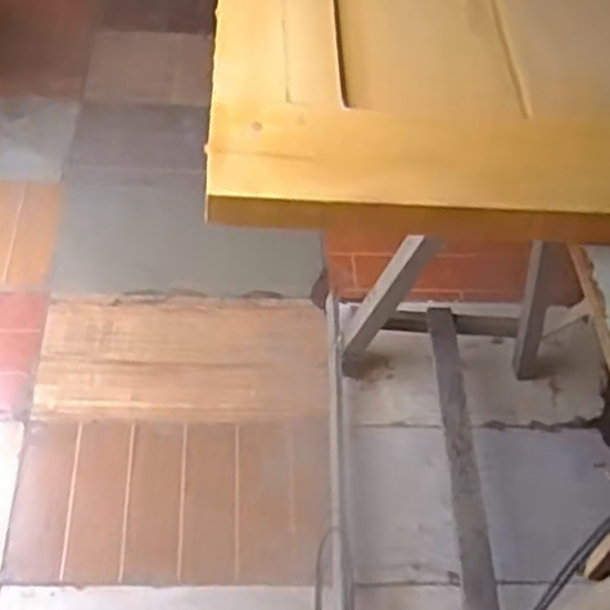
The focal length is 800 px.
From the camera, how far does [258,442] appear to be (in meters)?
1.571

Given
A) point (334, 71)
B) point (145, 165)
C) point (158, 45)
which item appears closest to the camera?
point (334, 71)

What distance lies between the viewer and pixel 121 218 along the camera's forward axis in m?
1.861

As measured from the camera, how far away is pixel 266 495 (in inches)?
59.83

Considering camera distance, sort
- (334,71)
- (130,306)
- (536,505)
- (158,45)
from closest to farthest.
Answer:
(334,71), (536,505), (130,306), (158,45)

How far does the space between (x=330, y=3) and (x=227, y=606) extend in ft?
3.338

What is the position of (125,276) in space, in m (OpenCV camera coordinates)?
(-0.399, -0.063, 1.752)

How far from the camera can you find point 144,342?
5.439 feet

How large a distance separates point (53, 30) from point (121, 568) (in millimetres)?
1481

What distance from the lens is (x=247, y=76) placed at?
30.70 inches

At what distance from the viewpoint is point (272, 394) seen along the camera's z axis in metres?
1.623

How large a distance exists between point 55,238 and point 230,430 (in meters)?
0.621

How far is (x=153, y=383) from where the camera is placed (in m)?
1.613

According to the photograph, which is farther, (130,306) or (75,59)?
(75,59)

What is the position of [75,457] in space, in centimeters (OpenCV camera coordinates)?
(-43.8, 29.1, 151.8)

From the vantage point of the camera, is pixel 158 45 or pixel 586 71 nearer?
pixel 586 71

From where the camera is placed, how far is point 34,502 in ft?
4.816

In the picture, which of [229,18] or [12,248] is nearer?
[229,18]

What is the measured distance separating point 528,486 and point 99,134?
50.85 inches

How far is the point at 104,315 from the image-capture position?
1.682m

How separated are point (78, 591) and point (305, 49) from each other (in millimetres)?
1028

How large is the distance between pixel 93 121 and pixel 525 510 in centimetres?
135.4

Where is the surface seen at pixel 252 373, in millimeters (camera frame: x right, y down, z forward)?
(-109, 139, 1646)
